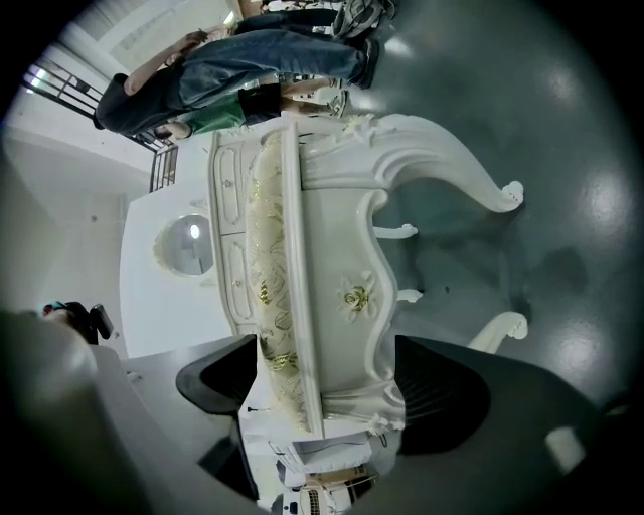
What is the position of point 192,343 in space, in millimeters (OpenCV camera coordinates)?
(-1118, 730, 977)

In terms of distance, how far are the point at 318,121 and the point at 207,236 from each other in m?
0.977

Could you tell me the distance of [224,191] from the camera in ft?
1.678

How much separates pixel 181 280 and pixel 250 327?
2.683 feet

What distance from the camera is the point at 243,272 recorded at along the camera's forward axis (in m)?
0.567

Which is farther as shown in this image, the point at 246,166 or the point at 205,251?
the point at 205,251

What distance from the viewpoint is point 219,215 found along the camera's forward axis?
53.3 cm

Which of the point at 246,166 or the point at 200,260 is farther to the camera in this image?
the point at 200,260

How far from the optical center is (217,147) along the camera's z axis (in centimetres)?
46.6

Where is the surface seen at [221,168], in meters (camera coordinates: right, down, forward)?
(-0.394, -0.360, 0.483)

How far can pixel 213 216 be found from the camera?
519 millimetres

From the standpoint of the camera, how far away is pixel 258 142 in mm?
485

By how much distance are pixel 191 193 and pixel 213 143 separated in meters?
0.600

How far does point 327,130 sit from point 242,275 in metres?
0.706

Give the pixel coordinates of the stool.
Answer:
(337, 263)

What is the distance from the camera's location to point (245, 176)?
0.506 metres

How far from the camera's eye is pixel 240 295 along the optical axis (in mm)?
570

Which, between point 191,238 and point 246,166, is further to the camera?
point 191,238
